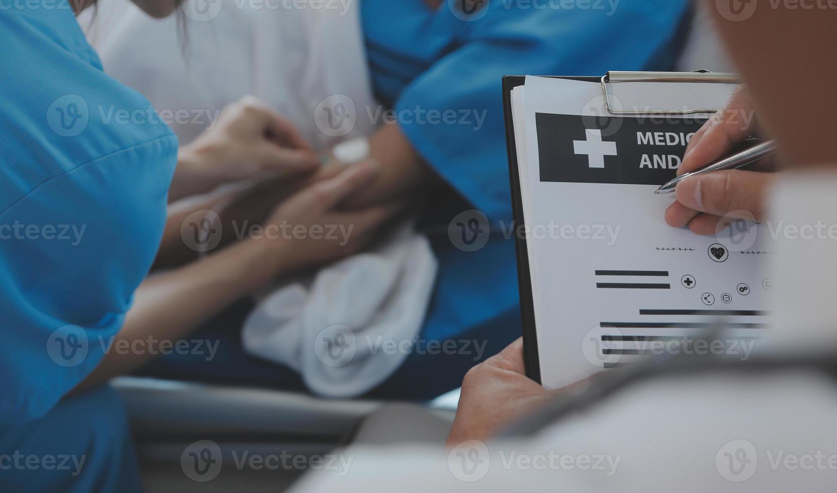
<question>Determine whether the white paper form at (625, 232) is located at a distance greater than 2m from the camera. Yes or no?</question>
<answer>no</answer>
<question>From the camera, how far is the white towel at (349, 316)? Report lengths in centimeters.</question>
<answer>The depth is 97.4cm.</answer>
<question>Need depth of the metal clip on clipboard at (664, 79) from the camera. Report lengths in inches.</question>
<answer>About 27.0in from the camera.</answer>
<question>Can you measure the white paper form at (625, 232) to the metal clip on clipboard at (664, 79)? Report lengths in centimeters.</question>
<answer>That's roughly 15.2cm.</answer>
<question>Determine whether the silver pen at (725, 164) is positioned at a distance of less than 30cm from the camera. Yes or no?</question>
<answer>no</answer>
